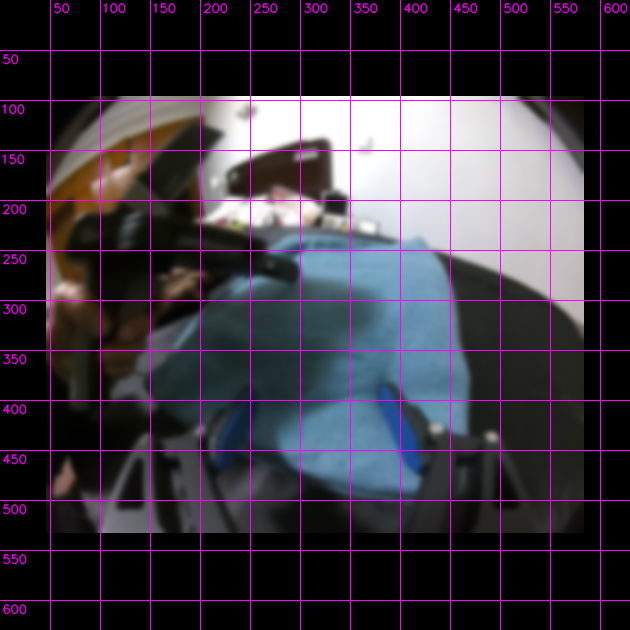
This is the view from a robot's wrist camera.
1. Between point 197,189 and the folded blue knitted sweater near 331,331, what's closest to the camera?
the folded blue knitted sweater near 331,331
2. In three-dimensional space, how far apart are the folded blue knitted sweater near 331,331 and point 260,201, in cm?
182.1 centimetres
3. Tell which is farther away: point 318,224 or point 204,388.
point 318,224
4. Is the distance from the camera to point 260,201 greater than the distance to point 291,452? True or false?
true
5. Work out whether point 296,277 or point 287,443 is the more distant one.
point 296,277
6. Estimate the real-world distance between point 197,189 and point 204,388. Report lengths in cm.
424.8 centimetres
